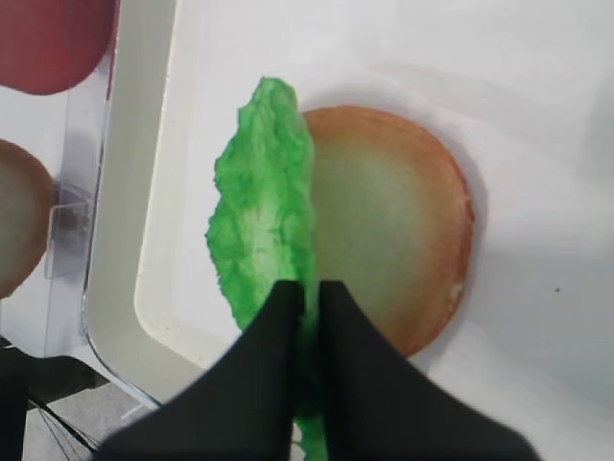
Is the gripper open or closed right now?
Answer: The gripper looks closed, with its dark fingers pinched together.
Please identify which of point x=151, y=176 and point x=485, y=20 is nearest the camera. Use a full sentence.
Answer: Depth-wise, of point x=151, y=176 and point x=485, y=20, the nearer is point x=485, y=20.
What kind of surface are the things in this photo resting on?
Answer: A plain white surface.
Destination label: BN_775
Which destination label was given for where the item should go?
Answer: The destination label is BN_775.
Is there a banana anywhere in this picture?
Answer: No, there isn't a banana in view.
